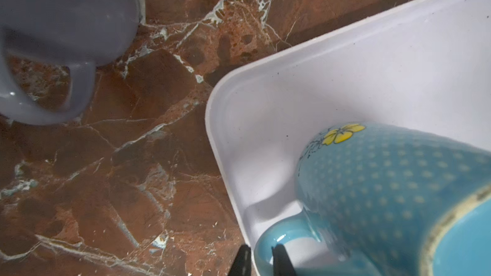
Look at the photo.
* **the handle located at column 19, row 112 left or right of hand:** left
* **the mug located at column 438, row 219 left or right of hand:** right
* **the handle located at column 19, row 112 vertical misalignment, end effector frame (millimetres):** up: 56
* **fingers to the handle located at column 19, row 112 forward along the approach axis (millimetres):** 27
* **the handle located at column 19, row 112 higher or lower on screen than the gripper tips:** higher
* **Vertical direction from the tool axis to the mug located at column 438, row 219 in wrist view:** up
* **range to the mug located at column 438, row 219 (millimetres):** 58
